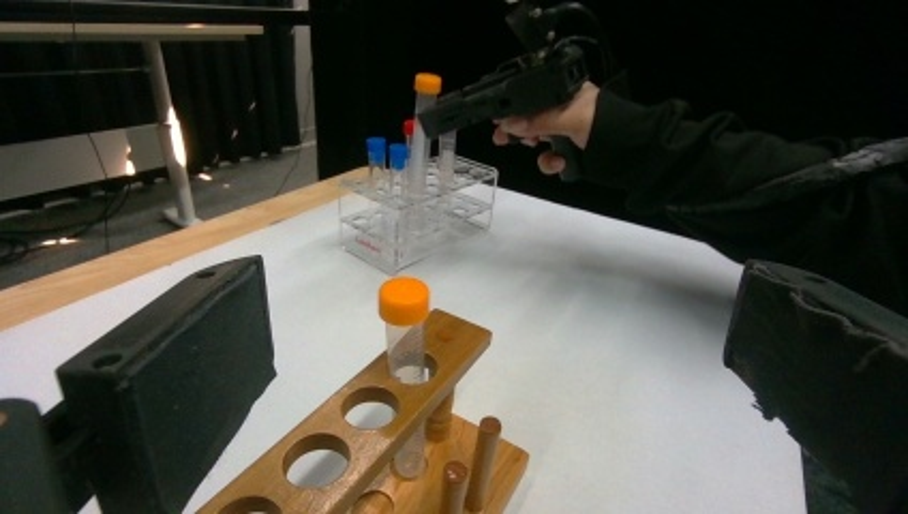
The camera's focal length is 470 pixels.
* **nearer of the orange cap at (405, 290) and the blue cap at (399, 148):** orange cap
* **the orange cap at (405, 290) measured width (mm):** 19
